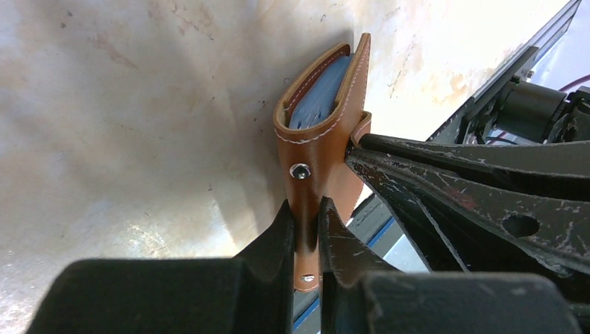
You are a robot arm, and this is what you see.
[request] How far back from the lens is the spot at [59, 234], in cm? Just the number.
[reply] 9.6
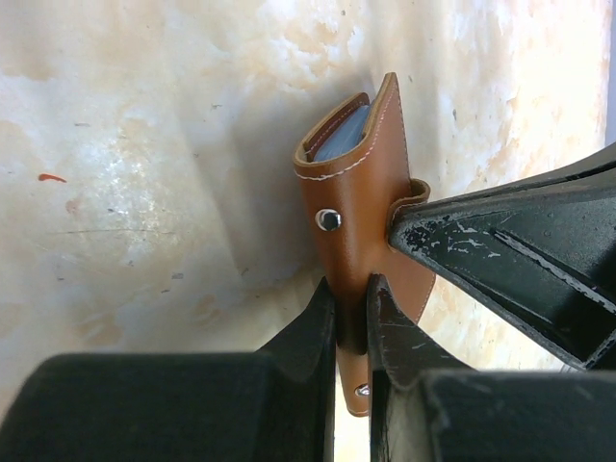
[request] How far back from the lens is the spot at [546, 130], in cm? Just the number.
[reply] 31.6
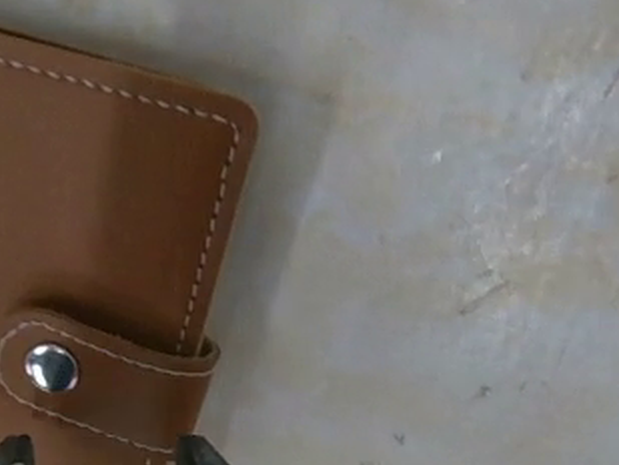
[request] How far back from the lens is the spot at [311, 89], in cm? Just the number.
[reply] 15.4
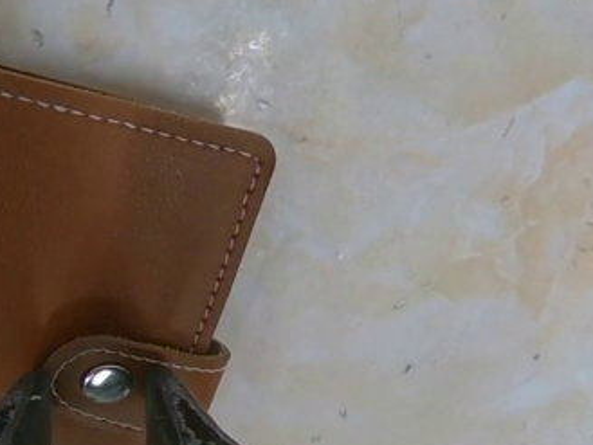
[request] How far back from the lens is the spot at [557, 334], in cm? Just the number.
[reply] 20.1
